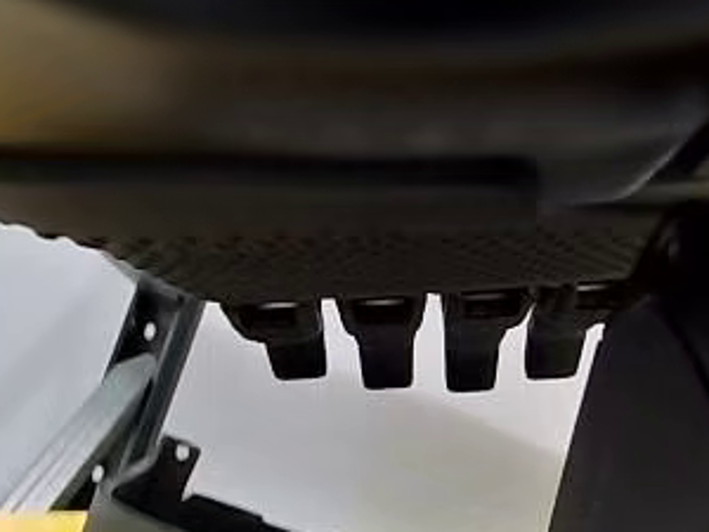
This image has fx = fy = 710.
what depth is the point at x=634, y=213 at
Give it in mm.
69 millimetres or so.
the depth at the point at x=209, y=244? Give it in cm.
About 7.9 centimetres from the camera.
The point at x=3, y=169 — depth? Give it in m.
Approximately 0.067 metres.
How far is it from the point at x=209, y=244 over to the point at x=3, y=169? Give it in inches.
It's about 0.8 inches.
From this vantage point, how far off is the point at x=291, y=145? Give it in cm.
It's 6.2 centimetres away.
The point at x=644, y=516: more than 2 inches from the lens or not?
yes
